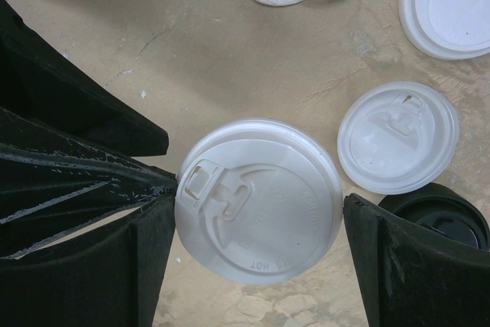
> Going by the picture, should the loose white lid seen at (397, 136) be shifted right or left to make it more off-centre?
right
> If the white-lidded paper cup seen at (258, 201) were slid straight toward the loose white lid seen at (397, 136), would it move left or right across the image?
right
